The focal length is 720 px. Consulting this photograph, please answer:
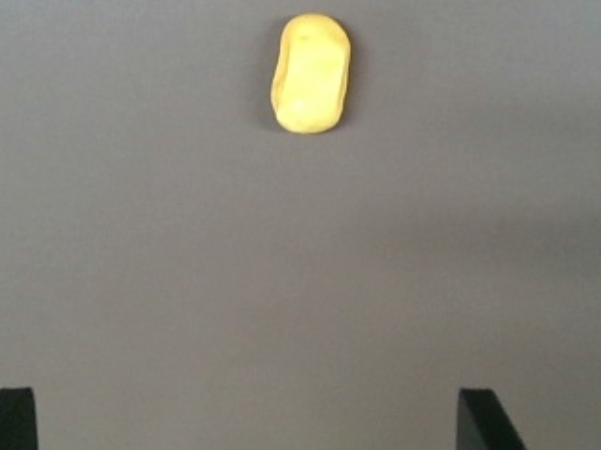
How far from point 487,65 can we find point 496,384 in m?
0.280

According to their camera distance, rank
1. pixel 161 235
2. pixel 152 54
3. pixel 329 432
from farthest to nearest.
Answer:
pixel 329 432, pixel 161 235, pixel 152 54

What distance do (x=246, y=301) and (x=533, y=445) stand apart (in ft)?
0.949

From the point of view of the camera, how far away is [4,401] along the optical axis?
144 millimetres

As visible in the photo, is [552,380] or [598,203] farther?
[552,380]

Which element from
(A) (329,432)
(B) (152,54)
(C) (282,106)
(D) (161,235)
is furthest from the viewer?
(A) (329,432)

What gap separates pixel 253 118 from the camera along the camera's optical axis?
1.927 ft

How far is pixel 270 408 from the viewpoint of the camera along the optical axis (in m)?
0.660

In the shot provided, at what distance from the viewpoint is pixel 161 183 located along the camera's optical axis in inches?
23.84

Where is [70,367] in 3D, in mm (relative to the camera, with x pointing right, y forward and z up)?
(-209, 658, -129)

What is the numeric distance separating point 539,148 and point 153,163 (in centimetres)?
32.0

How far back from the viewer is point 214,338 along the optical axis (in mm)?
643

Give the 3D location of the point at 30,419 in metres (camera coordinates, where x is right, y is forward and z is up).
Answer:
(-0.057, 0.154, -0.041)

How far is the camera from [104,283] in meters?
0.633

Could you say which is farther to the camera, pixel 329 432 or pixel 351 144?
pixel 329 432

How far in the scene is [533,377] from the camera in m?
0.639

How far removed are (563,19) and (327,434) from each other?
411mm

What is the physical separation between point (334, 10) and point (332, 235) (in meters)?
0.187

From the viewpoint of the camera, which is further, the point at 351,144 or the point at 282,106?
the point at 351,144

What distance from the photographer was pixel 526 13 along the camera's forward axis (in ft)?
1.817

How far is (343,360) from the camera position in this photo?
643 millimetres

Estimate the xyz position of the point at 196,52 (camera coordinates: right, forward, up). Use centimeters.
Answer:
(-8.5, 57.5, 14.1)

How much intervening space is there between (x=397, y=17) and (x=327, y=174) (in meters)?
0.140
